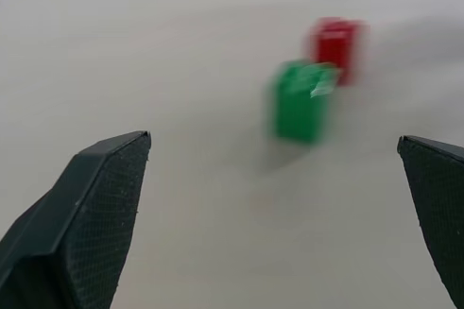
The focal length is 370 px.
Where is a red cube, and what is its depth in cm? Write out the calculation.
Location: (336, 37)
Edges: (312, 47), (355, 54)
Apparent span = √((355 − 312)² + (54 − 47)²) = 44 px
Real span ≈ 3.3 cm
Depth = focal length × real span ÷ apparent span = 370 × 3.3 ÷ 44 = 27.8 cm
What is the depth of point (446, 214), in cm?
7.9
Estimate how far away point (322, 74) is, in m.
0.23
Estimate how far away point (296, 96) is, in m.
0.22
